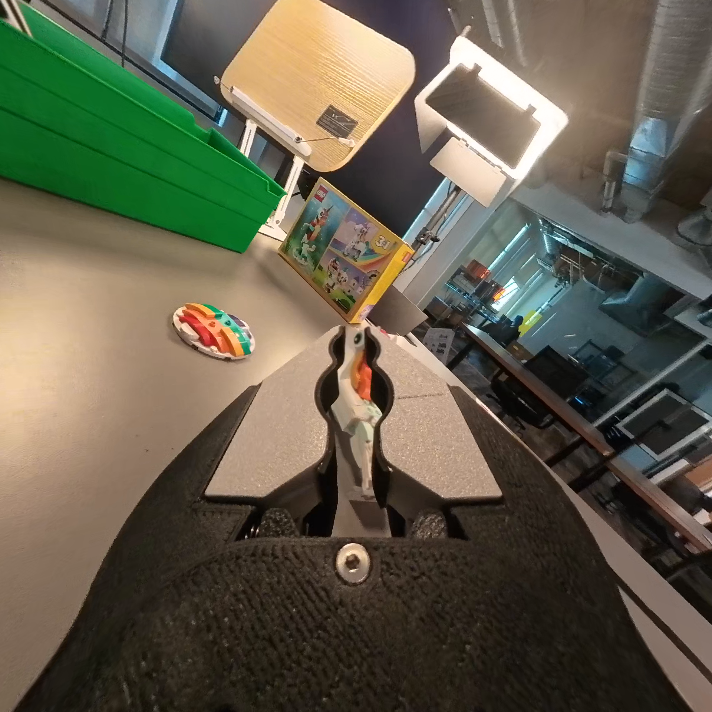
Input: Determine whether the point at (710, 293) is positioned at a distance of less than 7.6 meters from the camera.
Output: Yes.
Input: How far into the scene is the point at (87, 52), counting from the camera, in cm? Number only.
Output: 33.5
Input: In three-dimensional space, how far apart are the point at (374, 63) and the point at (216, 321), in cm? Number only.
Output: 54.9
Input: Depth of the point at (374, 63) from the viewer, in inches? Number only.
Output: 19.6
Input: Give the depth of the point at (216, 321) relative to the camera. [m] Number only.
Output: 0.240
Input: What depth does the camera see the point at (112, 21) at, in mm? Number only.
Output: 1804
